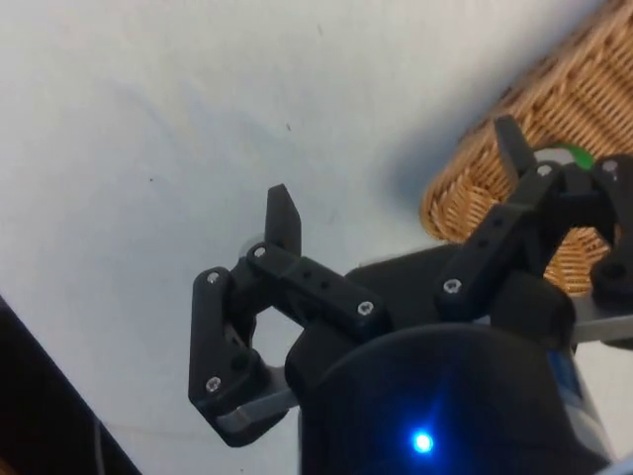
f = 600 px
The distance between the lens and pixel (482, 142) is 350 millimetres.
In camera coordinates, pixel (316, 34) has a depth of 377 millimetres.
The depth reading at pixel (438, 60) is 386 millimetres.
